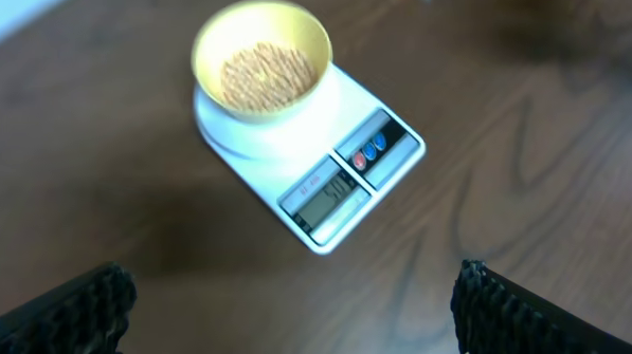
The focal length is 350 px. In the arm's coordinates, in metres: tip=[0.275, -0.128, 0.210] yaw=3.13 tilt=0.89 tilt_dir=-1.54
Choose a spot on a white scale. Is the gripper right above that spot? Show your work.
White scale: at (322, 160)
Spot straight below the gripper: (305, 310)
Gap right in the image: about 0.016 m
Gap up in the image: about 0.129 m
Image right, in the arm's axes = (cos(yaw), sin(yaw)) = (cos(3.13), sin(3.13)) = (-1.000, 0.012)
Image up, in the arm's axes = (-sin(yaw), cos(yaw)) = (-0.012, -1.000)
Move = gap right * image right + gap up * image up = 0.016 * (-1.000, 0.012) + 0.129 * (-0.012, -1.000) = (-0.018, -0.129) m
Target = tip + move = (0.275, -0.128) + (-0.018, -0.129) = (0.257, -0.257) m
Distance to move = sqrt((-0.018)^2 + (-0.129)^2) = 0.130 m
Lined up (within 0.02 m)? 0.130 >= 0.02, so no
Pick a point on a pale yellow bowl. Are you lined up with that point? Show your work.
Pale yellow bowl: at (258, 20)
Spot straight below the gripper: (305, 310)
Gap right in the image: about -0.044 m
Gap up in the image: about 0.254 m
Image right, in the arm's axes = (cos(yaw), sin(yaw)) = (cos(3.13), sin(3.13)) = (-1.000, 0.012)
Image up, in the arm's axes = (-sin(yaw), cos(yaw)) = (-0.012, -1.000)
Move = gap right * image right + gap up * image up = -0.044 * (-1.000, 0.012) + 0.254 * (-0.012, -1.000) = (0.041, -0.255) m
Target = tip + move = (0.275, -0.128) + (0.041, -0.255) = (0.316, -0.383) m
Distance to move = sqrt(0.041^2 + (-0.255)^2) = 0.258 m
Lined up (within 0.02 m)? 0.258 >= 0.02, so no
